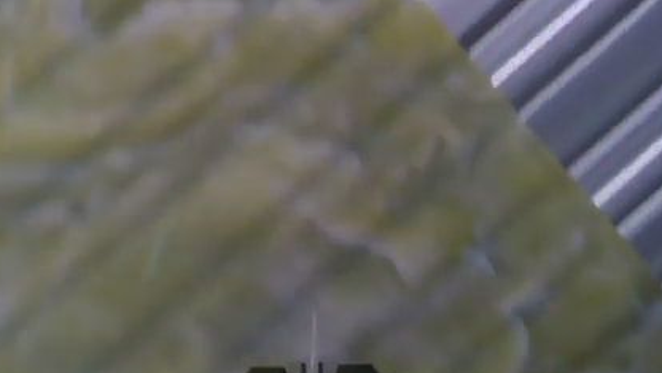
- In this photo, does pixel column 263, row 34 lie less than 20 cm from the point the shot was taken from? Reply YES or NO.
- NO
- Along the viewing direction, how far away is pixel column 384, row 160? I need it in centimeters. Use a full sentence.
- In this image, the depth of pixel column 384, row 160 is roughly 34.2 cm.
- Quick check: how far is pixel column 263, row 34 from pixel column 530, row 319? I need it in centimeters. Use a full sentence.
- The direct distance between pixel column 263, row 34 and pixel column 530, row 319 works out to 18.9 cm.
